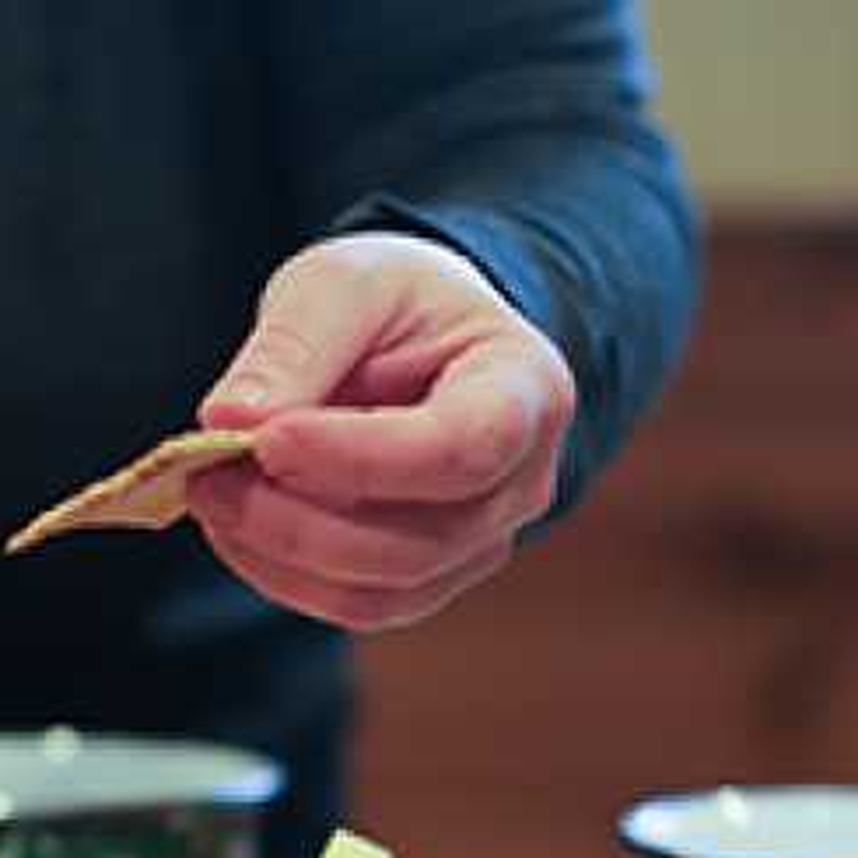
[request] I want to know how far the ceramic bowl @ (x=22, y=842) is from the point at (x=22, y=187). A rough figure will do. Tell me briefly.
[reply] About 0.3 m apart.
[request] Given the point at (x=75, y=341) and the cracker held in hand @ (x=138, y=488), return the one farther from the camera. Tell me briefly.
[reply] I'd go with the point at (x=75, y=341).
[request] Which of the two, the point at (x=421, y=316) or the point at (x=22, y=187), is further from the camera? Tell me briefly.
[reply] The point at (x=22, y=187) is further.
[request] Find the distance between the ceramic bowl @ (x=22, y=842) and the camera. A rough figure will do. Tell me briefly.
[reply] Close to 1.3 m.
[request] In this picture, how far from the camera is the point at (x=183, y=828)? A rough figure will do. Tell me briefly.
[reply] Depth: 1.3 m.
